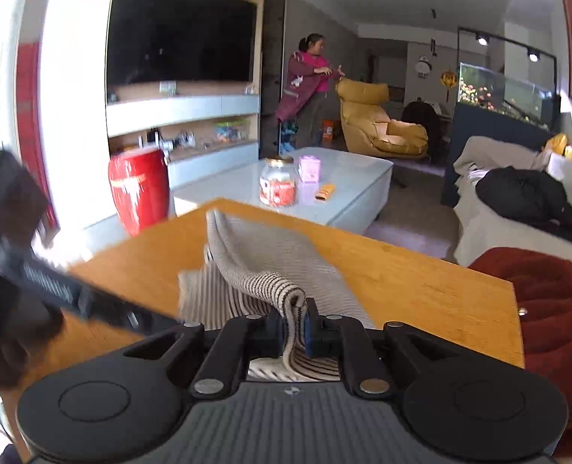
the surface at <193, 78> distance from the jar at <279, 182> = 76.6 in.
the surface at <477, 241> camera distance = 31.4 in.
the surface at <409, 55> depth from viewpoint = 185.4 in.
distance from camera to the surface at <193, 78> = 83.6 in.
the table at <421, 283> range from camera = 13.5 in.
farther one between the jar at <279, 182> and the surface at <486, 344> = The jar at <279, 182>.
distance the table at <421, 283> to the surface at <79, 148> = 79.0 in.
